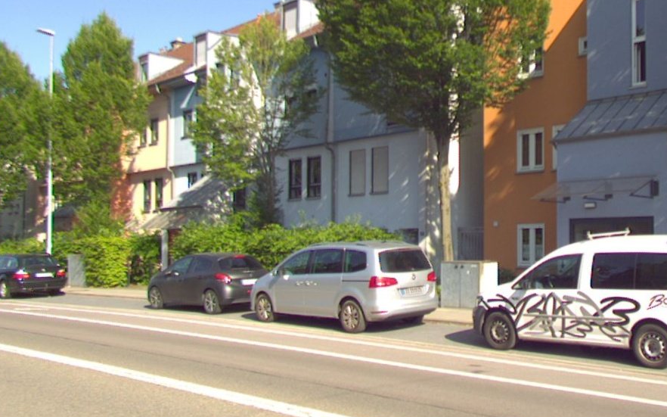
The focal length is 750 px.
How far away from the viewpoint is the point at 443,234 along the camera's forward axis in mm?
23622

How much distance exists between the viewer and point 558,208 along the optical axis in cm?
1755

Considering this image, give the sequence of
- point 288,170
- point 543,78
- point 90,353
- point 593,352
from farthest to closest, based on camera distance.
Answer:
point 288,170 > point 543,78 > point 90,353 > point 593,352

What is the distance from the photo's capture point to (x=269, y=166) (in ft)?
98.2

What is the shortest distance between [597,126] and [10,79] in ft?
108

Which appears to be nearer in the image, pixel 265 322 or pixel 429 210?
pixel 265 322

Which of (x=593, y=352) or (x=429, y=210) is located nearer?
(x=593, y=352)

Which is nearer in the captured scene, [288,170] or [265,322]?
[265,322]

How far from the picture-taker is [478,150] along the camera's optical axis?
24876 millimetres

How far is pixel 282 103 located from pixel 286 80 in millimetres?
734

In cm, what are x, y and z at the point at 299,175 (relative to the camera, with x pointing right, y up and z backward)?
(-131, 128, -3099)

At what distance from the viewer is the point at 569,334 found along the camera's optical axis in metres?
11.1

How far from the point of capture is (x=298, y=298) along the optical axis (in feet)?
51.6

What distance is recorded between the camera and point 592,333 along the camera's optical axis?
10757mm

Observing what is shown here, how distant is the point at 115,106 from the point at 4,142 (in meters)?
11.0

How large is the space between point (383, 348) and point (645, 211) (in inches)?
265

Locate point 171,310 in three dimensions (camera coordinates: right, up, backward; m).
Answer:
(-4.09, -2.57, -20.10)

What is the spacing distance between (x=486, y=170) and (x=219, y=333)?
994cm

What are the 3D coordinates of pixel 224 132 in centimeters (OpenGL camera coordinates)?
(-363, 250, -2639)

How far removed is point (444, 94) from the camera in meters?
18.2

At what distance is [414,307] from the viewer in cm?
1462

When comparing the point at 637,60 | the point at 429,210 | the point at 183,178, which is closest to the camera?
the point at 637,60

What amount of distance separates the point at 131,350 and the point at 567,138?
11.0 metres
